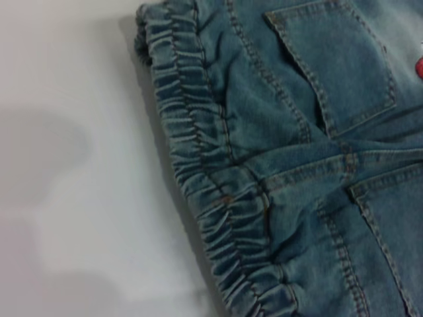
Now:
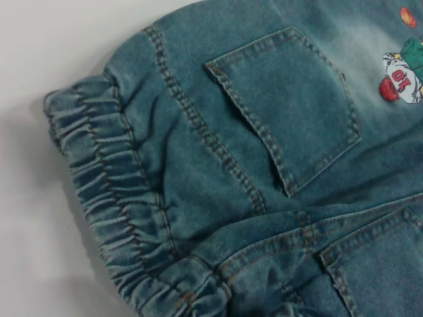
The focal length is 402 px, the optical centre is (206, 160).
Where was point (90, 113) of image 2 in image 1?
[174, 28]
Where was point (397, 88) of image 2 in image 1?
out of view
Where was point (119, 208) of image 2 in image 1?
[187, 111]
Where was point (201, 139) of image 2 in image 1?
[258, 72]
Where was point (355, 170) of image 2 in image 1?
[389, 128]
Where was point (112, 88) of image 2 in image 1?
[193, 11]
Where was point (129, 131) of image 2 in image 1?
[202, 51]
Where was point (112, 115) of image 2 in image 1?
[190, 33]
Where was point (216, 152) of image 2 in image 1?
[271, 84]
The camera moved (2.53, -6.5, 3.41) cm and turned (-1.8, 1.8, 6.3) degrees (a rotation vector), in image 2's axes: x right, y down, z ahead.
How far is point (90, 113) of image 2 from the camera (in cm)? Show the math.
In image 1: (174, 28)
Lens distortion: small
With the camera's turn undone = (174, 28) rotated by (1.8, -1.8, -6.3) degrees = (146, 18)
Shift in y = 18 - 113 = -95 px
Pixels from centre = 18 - 160 = -142 px
Depth = (focal length × move down - pixels from centre × move ahead) / shift = (402 × (-6.5) - (-142) × 3.41) / (-95) = (-2613 - (-484.22)) / (-95) = -2128.78 / (-95) = 22.4 cm
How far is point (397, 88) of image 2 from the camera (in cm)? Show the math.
In image 1: out of view, so can't triangulate
Depth by eye ≈ 41.0 cm
